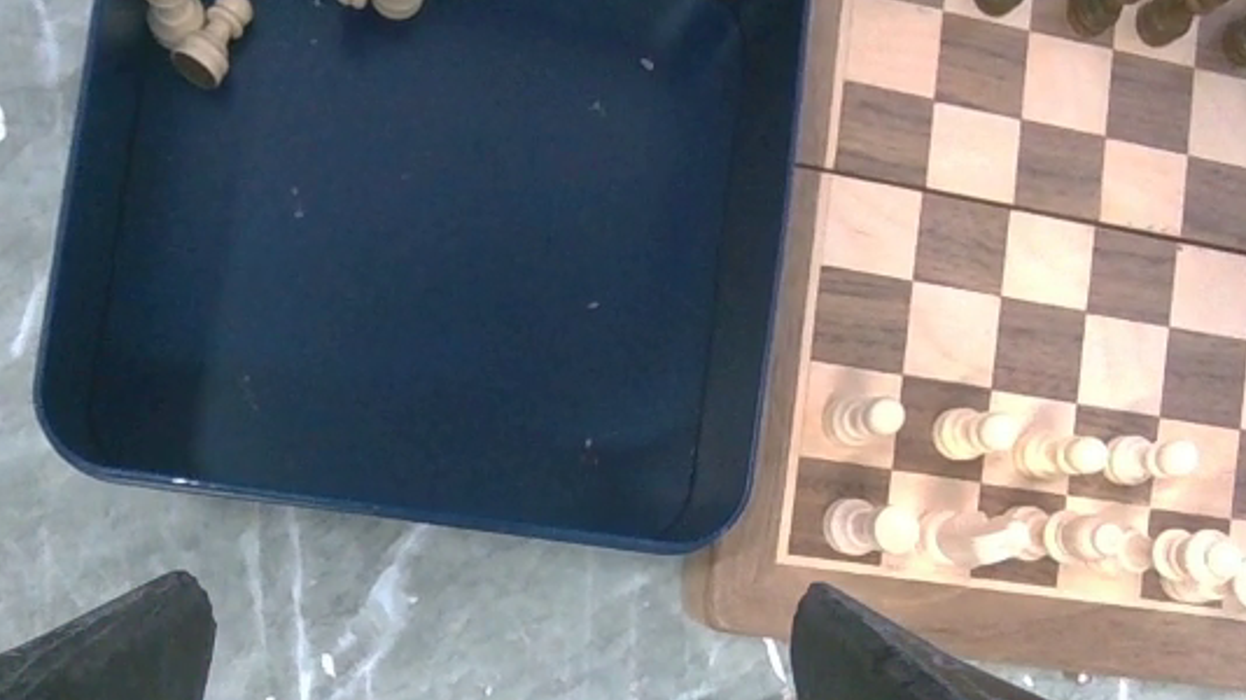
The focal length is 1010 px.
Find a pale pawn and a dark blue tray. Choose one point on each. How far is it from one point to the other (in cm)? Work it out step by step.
Pale pawn: at (859, 416), depth ~ 29.2 cm
Dark blue tray: at (421, 248), depth ~ 31.3 cm
Difference across the image ~ 14.0 cm
Depth difference = 31.3 - 29.2 = 2.1 cm
Total distance = sqrt(difference across the image**2 + depth difference**2) = sqrt(14.0**2 + 2.1**2) = 14.2 cm
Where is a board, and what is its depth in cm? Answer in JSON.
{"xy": [1004, 281], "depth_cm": 31.9}
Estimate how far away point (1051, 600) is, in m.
0.320
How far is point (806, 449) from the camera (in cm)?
30.7
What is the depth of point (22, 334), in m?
0.296
